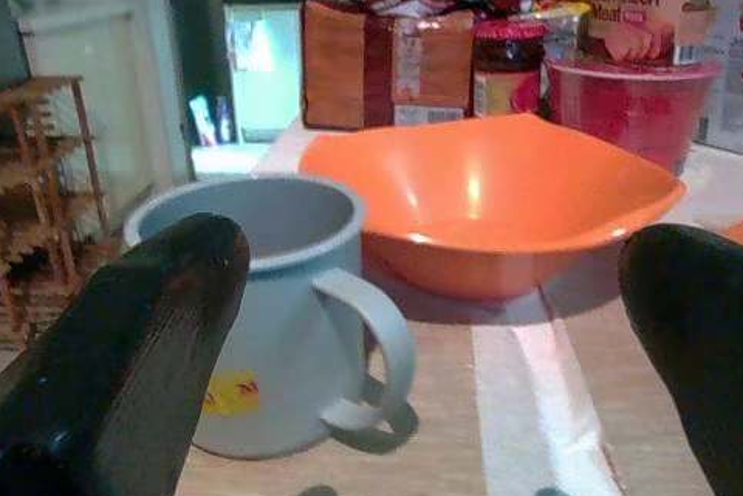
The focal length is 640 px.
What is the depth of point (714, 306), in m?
0.079
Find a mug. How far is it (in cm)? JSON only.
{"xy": [267, 306], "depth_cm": 19.8}
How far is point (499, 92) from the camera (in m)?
0.522
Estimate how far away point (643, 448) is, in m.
0.226
